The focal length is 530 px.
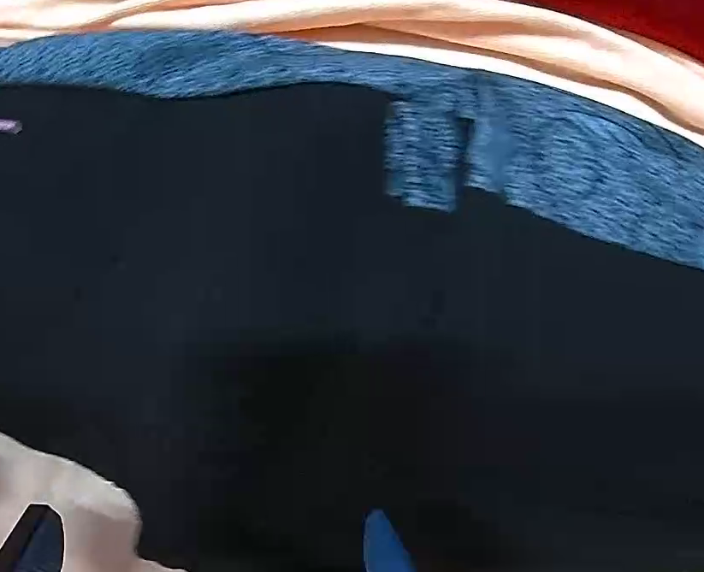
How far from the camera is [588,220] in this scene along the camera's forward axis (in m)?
0.182

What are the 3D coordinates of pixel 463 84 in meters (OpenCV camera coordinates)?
(0.048, -0.081, 0.199)

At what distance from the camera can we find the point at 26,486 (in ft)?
0.580

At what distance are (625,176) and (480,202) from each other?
0.063 metres

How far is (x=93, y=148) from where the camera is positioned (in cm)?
20.5

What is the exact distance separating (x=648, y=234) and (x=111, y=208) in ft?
0.696

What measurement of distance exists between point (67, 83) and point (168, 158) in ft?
0.243

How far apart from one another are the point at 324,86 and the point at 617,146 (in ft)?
0.393

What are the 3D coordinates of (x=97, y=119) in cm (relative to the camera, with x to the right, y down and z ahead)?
(-10.8, -7.9, 20.9)

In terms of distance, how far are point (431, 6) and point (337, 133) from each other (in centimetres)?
8.7

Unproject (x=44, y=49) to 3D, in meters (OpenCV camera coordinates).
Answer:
(-0.143, -0.127, 0.213)

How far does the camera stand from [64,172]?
0.203 meters

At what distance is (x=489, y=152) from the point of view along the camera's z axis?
0.189 metres

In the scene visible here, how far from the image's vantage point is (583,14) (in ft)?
0.715

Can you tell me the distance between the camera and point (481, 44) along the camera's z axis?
23.0cm

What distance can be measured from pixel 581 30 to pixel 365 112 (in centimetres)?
12.2

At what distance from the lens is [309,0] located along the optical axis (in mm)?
223

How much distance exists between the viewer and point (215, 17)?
0.739ft
